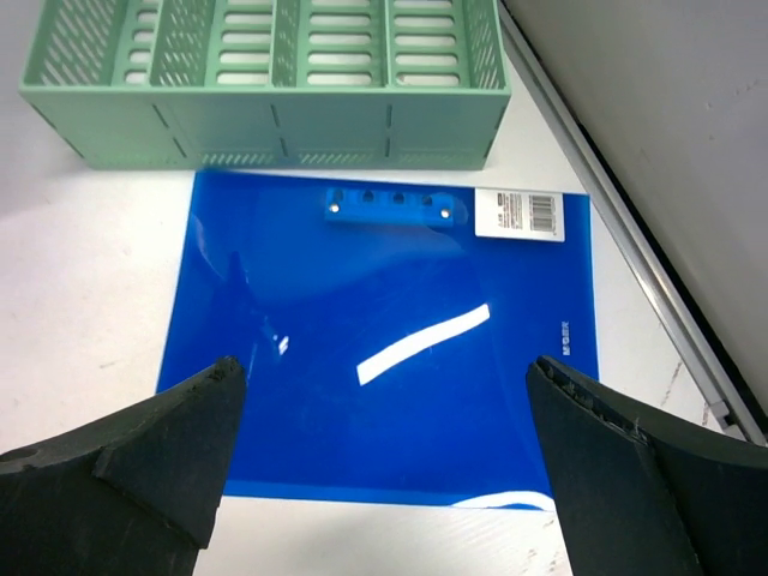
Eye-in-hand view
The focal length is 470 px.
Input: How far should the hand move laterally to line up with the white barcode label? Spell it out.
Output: right by four inches
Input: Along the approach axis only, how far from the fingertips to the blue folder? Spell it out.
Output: five inches
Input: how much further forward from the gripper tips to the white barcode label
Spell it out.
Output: eight inches
